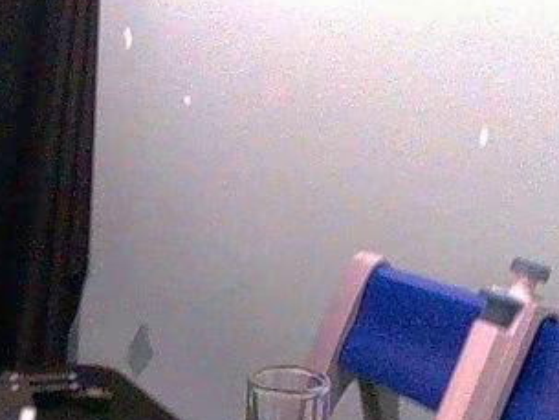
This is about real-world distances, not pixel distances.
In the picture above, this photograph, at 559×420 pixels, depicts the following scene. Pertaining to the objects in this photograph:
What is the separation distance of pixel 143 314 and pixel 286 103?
380 millimetres

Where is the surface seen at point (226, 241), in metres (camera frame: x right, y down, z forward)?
(-0.059, 0.035, 0.798)

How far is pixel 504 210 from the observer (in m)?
0.519

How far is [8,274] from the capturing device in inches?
42.00

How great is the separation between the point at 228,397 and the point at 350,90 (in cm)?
35.7

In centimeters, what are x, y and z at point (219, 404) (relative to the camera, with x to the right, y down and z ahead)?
(-6.8, 21.7, 79.2)

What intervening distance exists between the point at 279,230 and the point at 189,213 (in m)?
0.175

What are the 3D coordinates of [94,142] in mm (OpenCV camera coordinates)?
(-280, -101, 1085)

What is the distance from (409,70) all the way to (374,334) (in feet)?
0.815

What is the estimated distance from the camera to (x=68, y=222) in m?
1.073

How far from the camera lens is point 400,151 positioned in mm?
600

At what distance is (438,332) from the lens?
16.03 inches

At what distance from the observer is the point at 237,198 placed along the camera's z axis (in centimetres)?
78.5

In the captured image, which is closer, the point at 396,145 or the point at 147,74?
the point at 396,145

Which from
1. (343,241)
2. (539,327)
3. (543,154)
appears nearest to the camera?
(539,327)

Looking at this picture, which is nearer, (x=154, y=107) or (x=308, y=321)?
(x=308, y=321)

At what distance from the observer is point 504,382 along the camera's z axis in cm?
34.8

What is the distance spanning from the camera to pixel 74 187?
107.2 cm

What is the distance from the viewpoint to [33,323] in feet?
3.487

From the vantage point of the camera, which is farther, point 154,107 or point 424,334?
point 154,107

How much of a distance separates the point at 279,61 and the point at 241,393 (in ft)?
1.141

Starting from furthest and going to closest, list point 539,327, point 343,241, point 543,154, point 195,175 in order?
point 195,175
point 343,241
point 543,154
point 539,327

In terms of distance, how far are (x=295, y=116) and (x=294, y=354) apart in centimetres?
23.1
